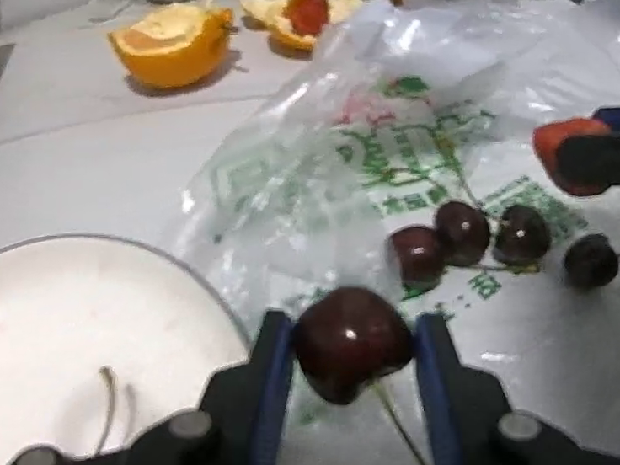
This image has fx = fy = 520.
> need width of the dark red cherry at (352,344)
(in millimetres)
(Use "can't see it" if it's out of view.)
26 mm
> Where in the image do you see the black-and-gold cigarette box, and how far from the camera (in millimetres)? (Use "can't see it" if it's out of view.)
can't see it
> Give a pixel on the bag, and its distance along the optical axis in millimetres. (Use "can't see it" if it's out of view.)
(397,146), 293 mm
